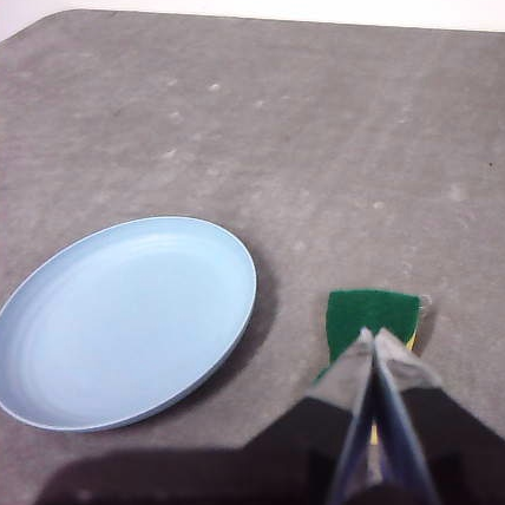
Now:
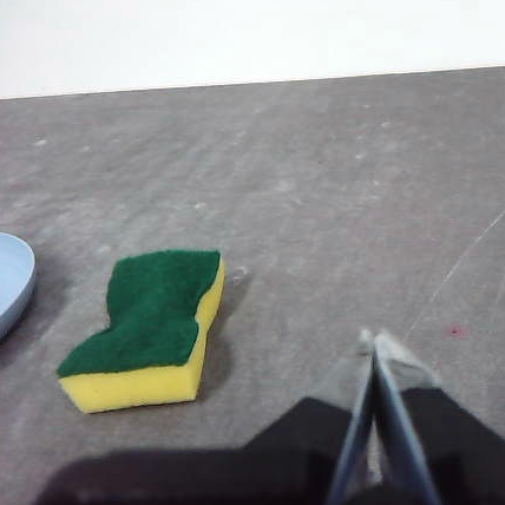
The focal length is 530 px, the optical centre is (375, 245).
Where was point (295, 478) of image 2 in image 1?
on the gripper
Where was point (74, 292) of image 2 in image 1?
[283, 294]
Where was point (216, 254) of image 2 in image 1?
[416, 300]
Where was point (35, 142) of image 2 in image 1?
[209, 85]
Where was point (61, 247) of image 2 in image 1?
[261, 236]
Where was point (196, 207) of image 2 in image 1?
[375, 206]
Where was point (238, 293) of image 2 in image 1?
[426, 327]
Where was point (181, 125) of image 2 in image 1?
[345, 84]
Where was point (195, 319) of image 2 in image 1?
hidden
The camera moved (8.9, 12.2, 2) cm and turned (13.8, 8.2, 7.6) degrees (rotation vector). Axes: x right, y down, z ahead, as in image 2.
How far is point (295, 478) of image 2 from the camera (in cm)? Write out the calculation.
In image 1: it moves with the camera, so can't triangulate
Estimated depth: about 5.4 cm
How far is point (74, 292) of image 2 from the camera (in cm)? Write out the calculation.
In image 1: (283, 294)
Lens distortion: small
Corrected for the turn = (283, 294) rotated by (-13.8, -8.2, -7.6) degrees = (211, 451)
Parallax in y = 451 - 292 = 159 px
Pixels from centre = 451 - 245 = 206 px
Depth = (focal length * move down - pixels from centre * move ahead) / parallax = (530 * 12.2 - 206 * 2) / 159 = (6466 - 412) / 159 = 6054 / 159 = 38.1 cm
